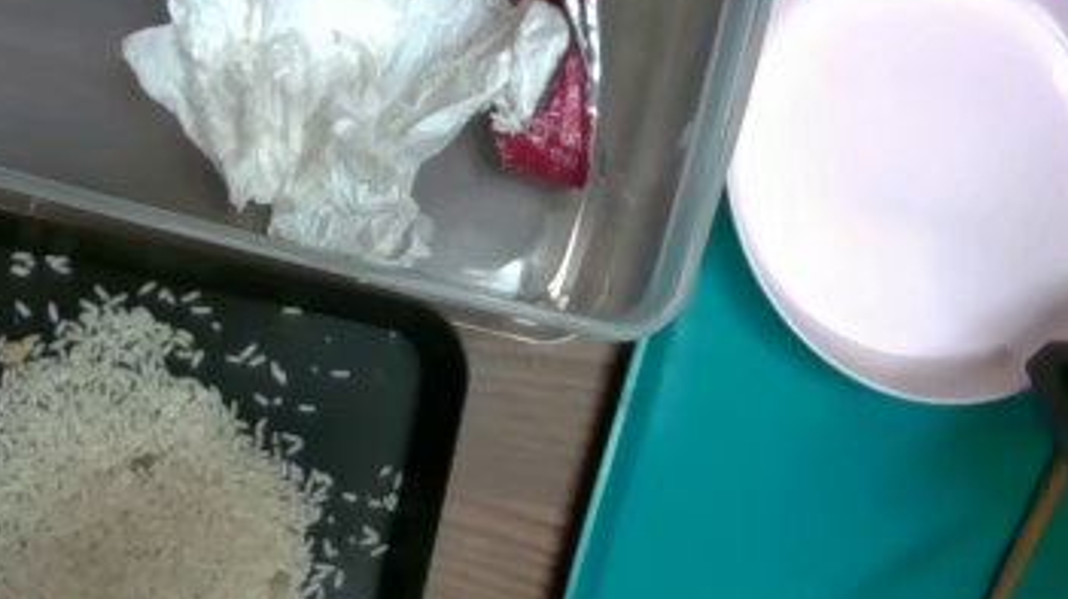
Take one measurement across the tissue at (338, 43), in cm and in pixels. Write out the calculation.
Actual size ≈ 12.4 cm
Endpoints: (170, 2), (539, 93)
Size in pixels = √((539 - 170)² + (93 - 2)²) = 380 px
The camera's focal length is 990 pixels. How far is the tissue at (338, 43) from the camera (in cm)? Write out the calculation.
Depth = focal length · actual size / size in pixels = 990 · 12.4 / 380 = 32.3 cm
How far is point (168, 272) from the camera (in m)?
0.345
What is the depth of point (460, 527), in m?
0.369
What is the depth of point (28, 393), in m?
0.339
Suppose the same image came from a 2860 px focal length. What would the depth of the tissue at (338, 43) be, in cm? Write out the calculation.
Depth = focal length · actual size / size in pixels = 2860 · 12.4 / 380 = 93.3 cm
